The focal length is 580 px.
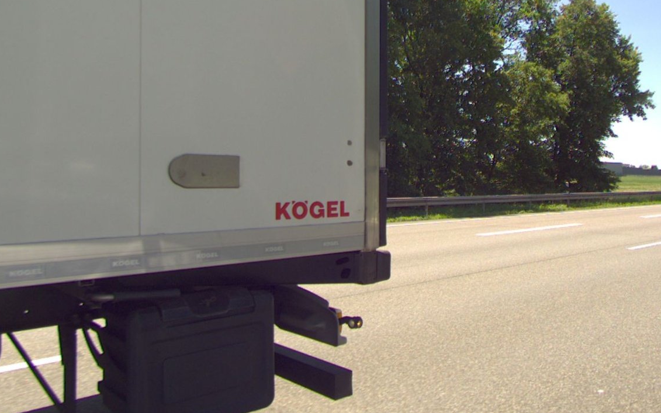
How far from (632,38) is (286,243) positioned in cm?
4548

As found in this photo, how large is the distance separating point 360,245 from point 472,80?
23135 millimetres

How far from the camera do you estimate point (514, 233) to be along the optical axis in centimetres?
1512

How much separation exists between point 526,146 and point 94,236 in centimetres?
4083

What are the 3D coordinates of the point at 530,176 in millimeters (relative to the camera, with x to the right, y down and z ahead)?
(13310, -1910, 38891)

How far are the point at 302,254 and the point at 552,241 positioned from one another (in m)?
6.04

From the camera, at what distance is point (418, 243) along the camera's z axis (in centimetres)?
1281

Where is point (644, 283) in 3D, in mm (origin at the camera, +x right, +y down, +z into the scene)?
(4362, 1023, 8197)

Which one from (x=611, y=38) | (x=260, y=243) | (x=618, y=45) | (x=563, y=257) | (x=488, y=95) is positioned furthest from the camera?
(x=618, y=45)

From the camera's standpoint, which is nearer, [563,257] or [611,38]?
[563,257]

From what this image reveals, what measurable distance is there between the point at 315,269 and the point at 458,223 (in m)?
9.99

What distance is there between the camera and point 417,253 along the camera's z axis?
11247mm

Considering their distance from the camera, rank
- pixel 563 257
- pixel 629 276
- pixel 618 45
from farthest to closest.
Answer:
pixel 618 45, pixel 563 257, pixel 629 276

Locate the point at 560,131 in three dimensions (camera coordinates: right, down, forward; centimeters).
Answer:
(1564, -496, 3960)

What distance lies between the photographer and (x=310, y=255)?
10843 millimetres

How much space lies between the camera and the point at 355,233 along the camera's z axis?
15.0 m

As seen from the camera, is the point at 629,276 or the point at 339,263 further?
the point at 339,263

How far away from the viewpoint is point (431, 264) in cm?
994

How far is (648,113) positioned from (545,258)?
40892 mm

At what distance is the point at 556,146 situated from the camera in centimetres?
4510

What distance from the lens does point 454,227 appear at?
16877mm

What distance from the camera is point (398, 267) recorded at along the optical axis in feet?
31.5
